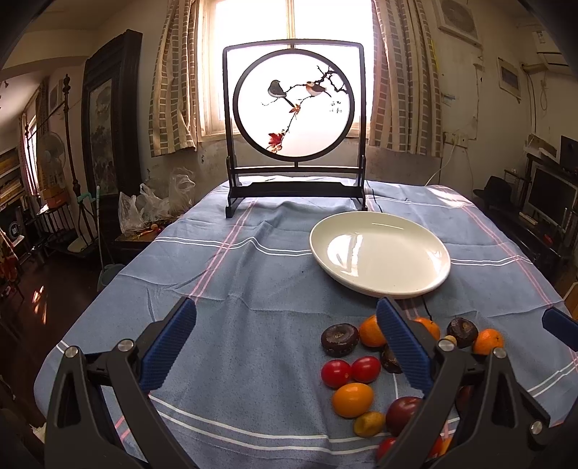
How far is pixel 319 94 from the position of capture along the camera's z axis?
455mm

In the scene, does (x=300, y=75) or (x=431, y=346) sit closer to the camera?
(x=431, y=346)

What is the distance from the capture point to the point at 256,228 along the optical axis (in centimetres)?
44.9

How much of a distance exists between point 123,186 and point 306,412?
1.595m

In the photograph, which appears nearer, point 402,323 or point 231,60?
point 402,323

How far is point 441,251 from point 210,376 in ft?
1.319

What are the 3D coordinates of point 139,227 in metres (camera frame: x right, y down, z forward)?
(-0.832, -0.055, 1.070)

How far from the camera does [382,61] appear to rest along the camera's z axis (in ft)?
2.484

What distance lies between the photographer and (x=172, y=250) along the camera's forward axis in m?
0.396

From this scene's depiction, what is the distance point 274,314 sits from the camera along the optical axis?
0.888 feet

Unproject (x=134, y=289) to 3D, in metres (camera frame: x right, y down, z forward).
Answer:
(-0.249, 0.085, 0.297)

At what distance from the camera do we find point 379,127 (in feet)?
3.082

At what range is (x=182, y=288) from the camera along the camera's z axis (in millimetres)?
312

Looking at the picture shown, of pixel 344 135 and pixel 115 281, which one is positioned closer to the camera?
pixel 115 281

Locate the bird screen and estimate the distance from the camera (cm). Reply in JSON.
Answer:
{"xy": [294, 126], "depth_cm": 49.7}

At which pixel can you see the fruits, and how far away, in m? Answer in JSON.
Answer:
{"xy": [336, 373], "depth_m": 0.174}

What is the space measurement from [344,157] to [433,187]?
0.569 meters

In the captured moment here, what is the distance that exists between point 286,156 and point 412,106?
81.4 centimetres

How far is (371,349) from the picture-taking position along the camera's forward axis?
0.215 meters

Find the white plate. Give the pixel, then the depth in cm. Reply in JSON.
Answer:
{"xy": [379, 258], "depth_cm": 36.2}
